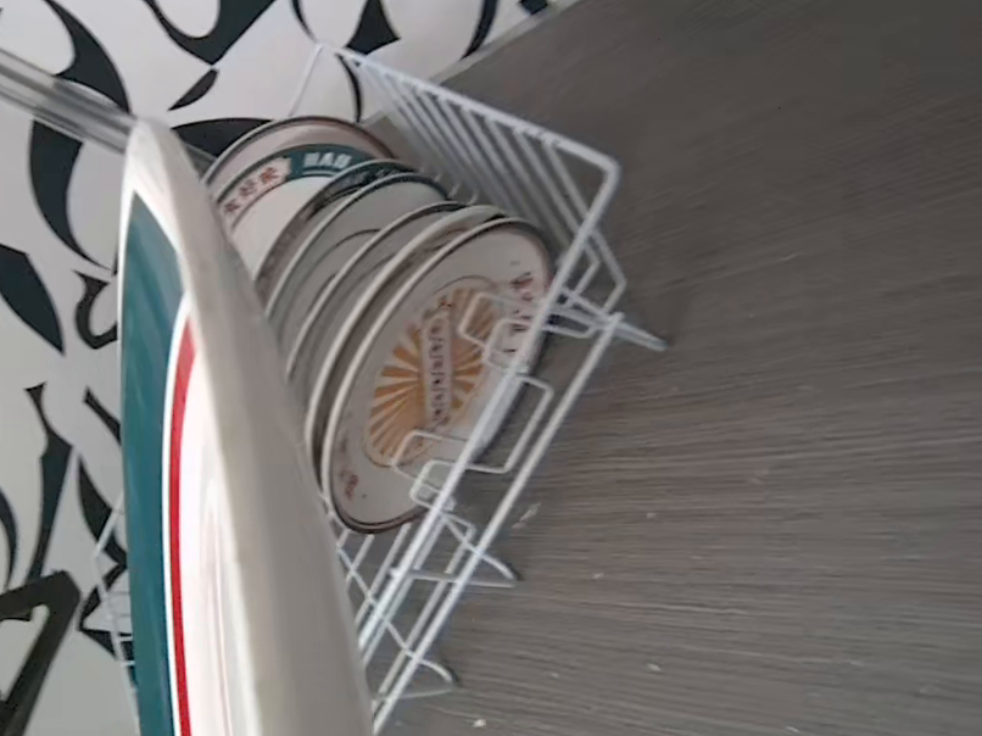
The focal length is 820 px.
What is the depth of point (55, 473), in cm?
80.7
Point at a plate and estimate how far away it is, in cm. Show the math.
Position in the image: (417, 384)
Opposite edges: (353, 528), (502, 218)
Apparent span = sqrt((502 - 353)^2 + (528 - 218)^2) = 344 px
Actual span: about 16.6 cm
Depth = focal length * actual span / apparent span = 820 * 16.6 / 344 = 39.6 cm
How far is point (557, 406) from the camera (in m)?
0.489
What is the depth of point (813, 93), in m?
0.401
